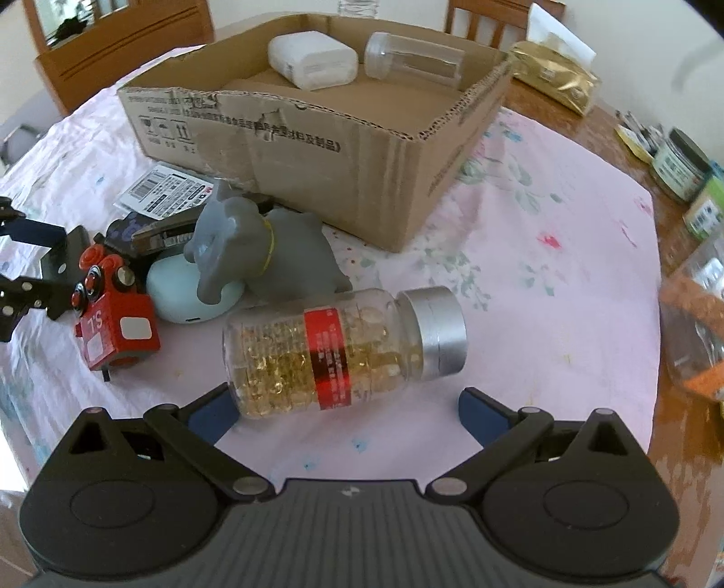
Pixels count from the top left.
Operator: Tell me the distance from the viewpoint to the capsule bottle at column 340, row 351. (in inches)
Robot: The camera is 4.6 in from the capsule bottle at column 340, row 351.
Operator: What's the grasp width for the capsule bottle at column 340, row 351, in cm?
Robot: It measures about 4.3 cm.
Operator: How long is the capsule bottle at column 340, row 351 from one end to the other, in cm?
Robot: close to 9.1 cm
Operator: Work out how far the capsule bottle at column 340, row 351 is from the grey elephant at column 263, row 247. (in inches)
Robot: About 2.0 in.
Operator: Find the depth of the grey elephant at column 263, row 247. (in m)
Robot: That's 0.129 m.
